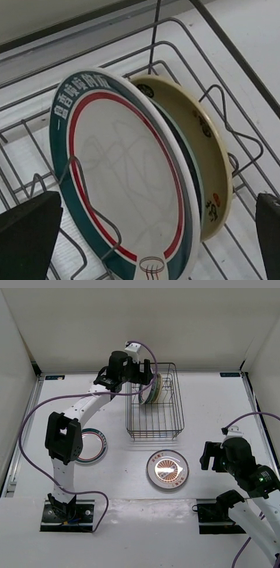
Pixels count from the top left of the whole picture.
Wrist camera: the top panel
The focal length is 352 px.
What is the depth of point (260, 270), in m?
0.369
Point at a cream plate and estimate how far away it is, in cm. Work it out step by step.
Position in the image: (203, 145)
Endpoints: (162, 76), (225, 220)
Apparent size = sqrt((225 - 162)^2 + (220 - 76)^2) = 157 px
Actual size: about 11.9 cm
Distance = focal length * actual size / apparent size = 352 * 11.9 / 157 = 26.7 cm
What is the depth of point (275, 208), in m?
0.123
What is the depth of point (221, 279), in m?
0.359
